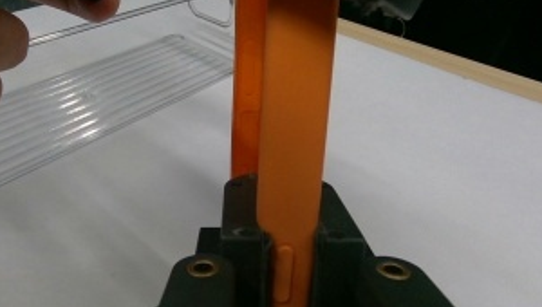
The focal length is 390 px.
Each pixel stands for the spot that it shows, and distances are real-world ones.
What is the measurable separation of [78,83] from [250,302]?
0.29 meters

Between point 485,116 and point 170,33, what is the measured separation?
28.9 cm

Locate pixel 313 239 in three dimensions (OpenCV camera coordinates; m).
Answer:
(0.008, 0.017, 0.076)

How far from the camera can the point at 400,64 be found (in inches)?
14.65

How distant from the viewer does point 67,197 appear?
212 millimetres

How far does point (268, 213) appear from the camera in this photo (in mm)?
75

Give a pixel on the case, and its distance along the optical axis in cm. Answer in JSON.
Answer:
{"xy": [288, 141], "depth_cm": 7.2}

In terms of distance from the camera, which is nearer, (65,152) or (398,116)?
(65,152)

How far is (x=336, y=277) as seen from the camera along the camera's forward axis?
0.07 m

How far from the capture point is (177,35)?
0.39m

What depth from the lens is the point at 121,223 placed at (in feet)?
0.66

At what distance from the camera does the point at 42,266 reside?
0.18m

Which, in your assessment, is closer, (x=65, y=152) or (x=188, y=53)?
(x=65, y=152)

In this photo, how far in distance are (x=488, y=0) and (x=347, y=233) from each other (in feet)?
4.59

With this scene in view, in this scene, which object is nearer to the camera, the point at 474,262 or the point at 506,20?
the point at 474,262

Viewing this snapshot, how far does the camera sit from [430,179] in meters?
0.25

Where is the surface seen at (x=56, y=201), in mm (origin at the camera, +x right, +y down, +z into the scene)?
(-120, 27, 209)
